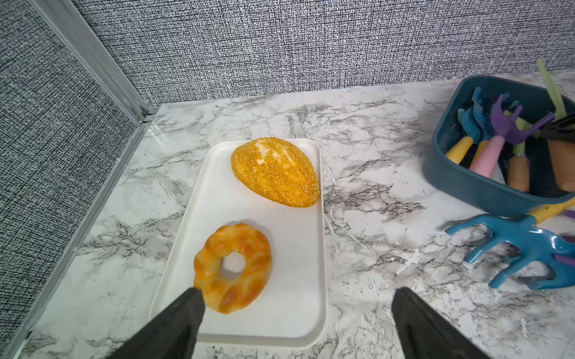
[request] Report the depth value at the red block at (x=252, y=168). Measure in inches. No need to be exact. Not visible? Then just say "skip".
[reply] skip
[request] At which pixel can you see any tray, and how far away, in inches? Not visible? Then just say "skip".
[reply] (x=295, y=249), 11 inches
